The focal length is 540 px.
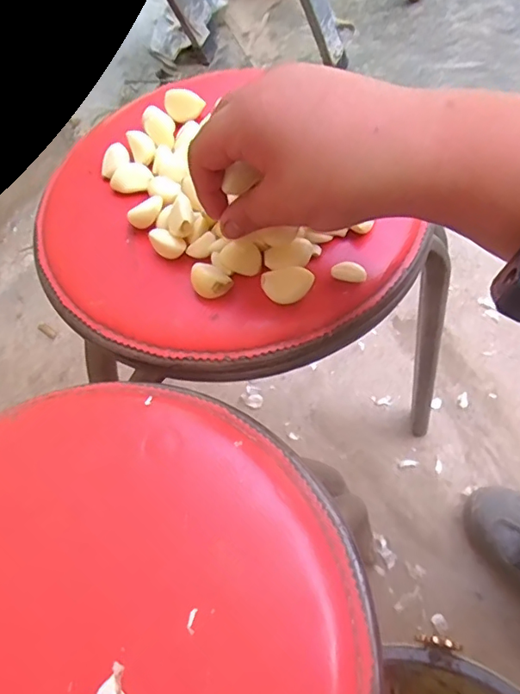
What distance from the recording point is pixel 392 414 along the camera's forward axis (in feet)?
2.461

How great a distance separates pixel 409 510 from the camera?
690mm

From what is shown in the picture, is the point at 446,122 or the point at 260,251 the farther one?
the point at 260,251

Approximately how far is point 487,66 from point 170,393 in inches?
46.93

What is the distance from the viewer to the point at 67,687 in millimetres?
247

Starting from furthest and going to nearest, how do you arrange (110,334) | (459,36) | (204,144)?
(459,36) > (110,334) > (204,144)

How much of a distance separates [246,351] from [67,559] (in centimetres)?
14.9

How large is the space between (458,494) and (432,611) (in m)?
0.146

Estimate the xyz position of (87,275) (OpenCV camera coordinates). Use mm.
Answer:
(-118, -49, 371)

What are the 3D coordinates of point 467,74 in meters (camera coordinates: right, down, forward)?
(0.446, -0.587, 1.167)

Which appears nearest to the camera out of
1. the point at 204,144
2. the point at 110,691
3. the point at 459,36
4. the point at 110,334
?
the point at 110,691

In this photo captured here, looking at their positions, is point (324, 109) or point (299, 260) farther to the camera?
point (299, 260)

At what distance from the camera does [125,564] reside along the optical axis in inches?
10.72

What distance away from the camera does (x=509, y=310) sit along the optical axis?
21.3cm

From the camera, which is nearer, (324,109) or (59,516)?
(324,109)

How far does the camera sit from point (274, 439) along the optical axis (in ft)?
1.006

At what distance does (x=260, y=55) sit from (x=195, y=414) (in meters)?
1.341

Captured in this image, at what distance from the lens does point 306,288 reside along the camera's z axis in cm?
32.7

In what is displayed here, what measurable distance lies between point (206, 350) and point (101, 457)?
87 millimetres

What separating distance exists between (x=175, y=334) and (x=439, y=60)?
3.928 ft

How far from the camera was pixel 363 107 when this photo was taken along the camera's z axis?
0.238m

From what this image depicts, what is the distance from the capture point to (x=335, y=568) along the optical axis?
265 mm

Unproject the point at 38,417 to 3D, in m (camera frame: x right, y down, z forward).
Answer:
(-0.131, 0.042, 0.321)
